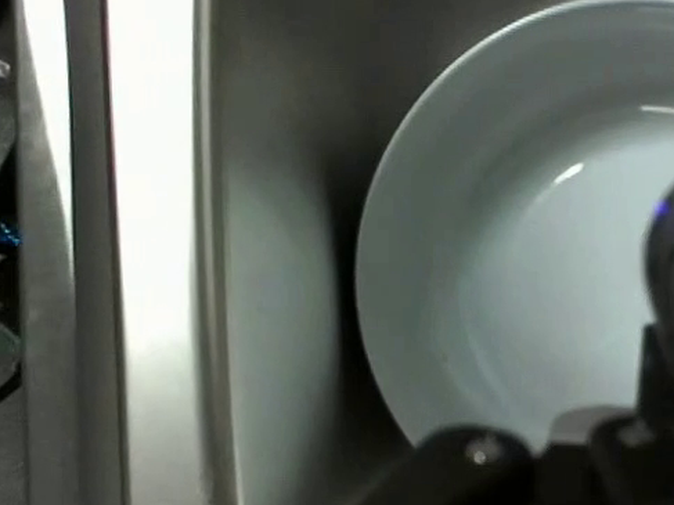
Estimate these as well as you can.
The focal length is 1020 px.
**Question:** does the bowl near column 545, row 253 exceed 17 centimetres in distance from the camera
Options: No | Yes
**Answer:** Yes

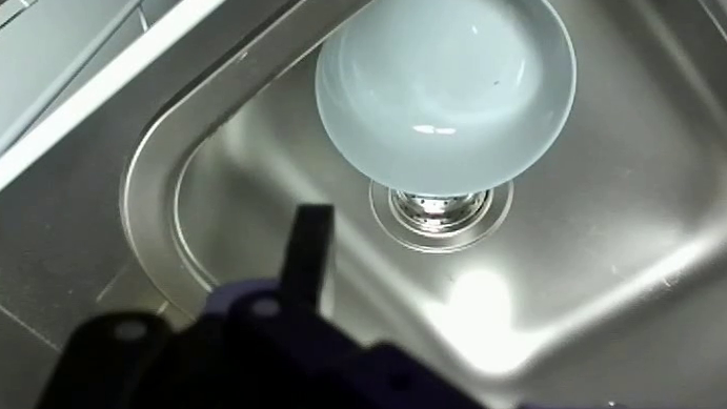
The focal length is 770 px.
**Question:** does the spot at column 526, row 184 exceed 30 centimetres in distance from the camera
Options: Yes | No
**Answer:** Yes

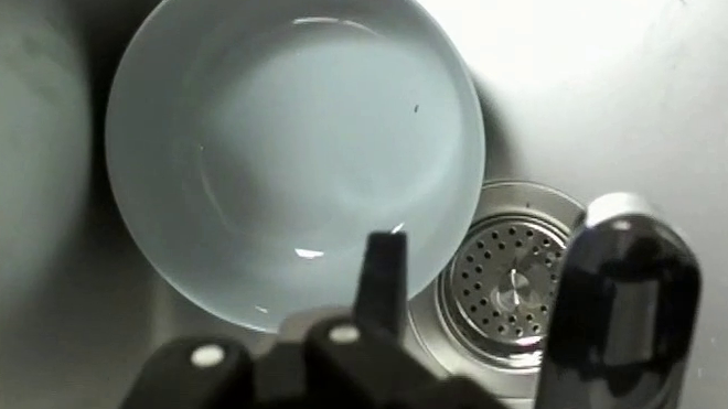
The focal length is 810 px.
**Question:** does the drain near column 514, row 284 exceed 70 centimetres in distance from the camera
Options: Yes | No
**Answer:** No

